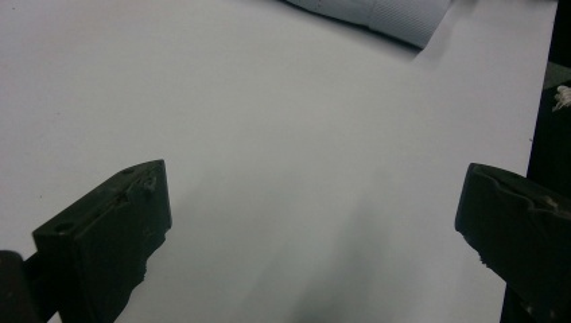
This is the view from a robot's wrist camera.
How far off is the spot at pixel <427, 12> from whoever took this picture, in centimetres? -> I'd estimate 24.1 cm.
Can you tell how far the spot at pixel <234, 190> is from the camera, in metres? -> It's about 0.171 m away.
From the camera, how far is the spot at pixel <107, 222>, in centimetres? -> I'd estimate 6.4 cm.
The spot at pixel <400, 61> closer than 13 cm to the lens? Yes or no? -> No
